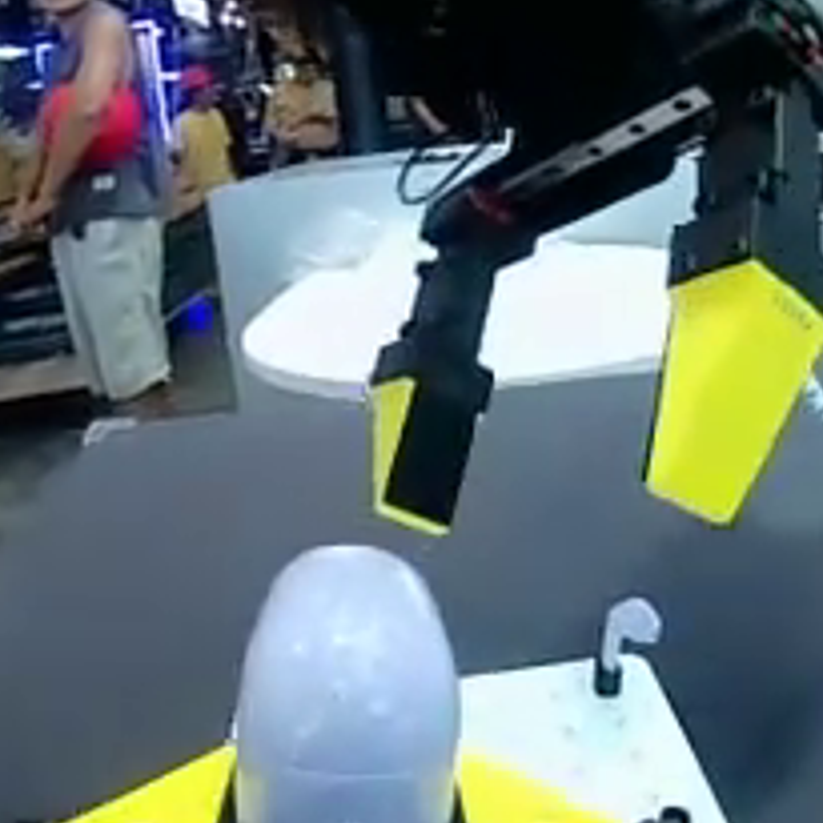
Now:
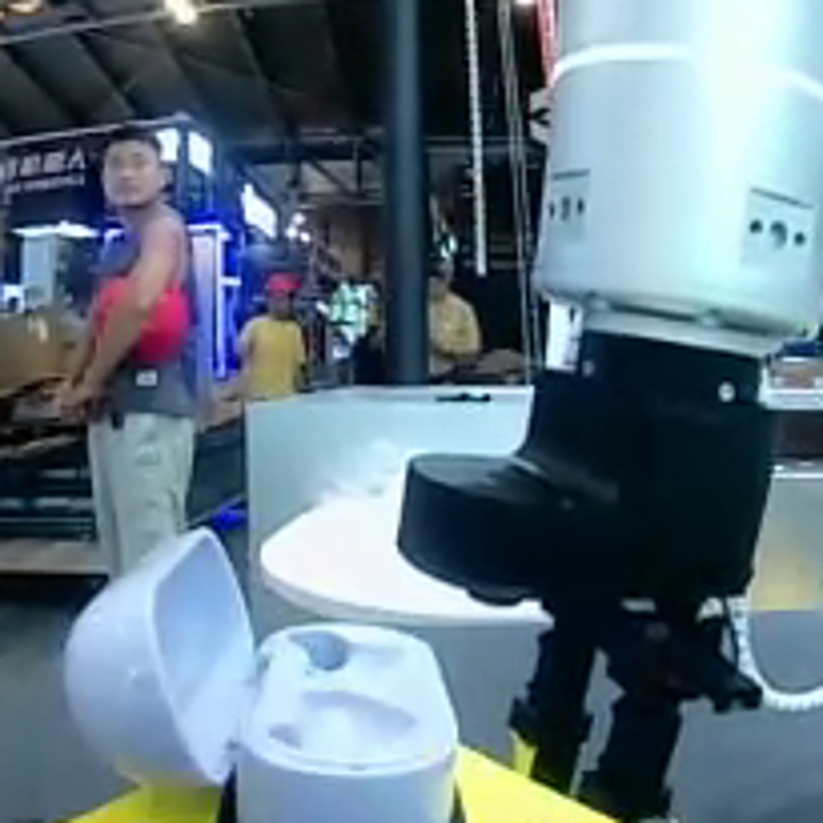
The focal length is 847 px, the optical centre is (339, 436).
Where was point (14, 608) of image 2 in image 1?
[0, 438]
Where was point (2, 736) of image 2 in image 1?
[7, 590]
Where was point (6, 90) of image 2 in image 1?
out of view
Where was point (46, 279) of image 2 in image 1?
out of view
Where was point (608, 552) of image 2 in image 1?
moved
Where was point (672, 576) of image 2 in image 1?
moved
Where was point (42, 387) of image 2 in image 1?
out of view
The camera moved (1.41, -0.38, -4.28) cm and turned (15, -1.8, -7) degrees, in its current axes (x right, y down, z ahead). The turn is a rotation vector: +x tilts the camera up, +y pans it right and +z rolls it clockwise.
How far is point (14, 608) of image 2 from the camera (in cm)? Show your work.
Same point in image 1: (0, 438)
Lens distortion: too large to triangulate
Depth by eye ≈ 285.3 cm
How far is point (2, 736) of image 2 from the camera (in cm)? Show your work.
Same point in image 1: (7, 590)
Lens distortion: too large to triangulate
Depth by eye ≈ 45.4 cm
